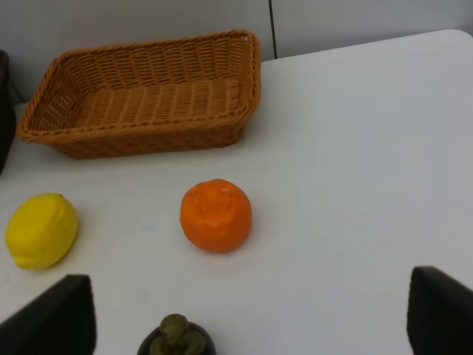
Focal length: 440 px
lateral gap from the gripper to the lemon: 19.2 cm left
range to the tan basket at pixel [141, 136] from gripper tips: 40.2 cm
